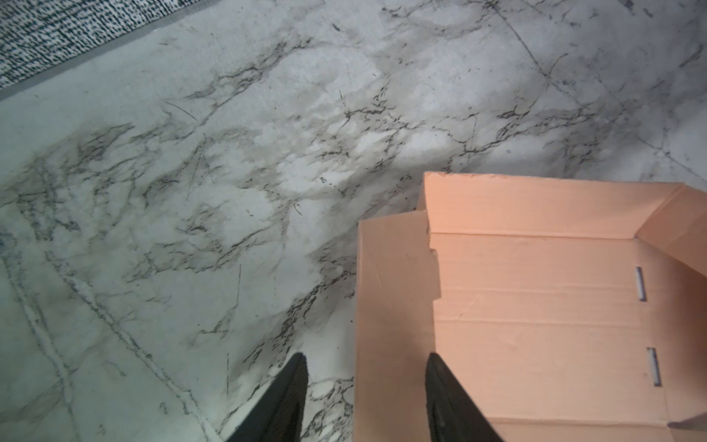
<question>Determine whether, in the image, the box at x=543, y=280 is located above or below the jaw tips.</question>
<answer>above</answer>
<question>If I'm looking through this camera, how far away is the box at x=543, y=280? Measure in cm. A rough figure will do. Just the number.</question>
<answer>15</answer>
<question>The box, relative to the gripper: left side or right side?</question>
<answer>right</answer>
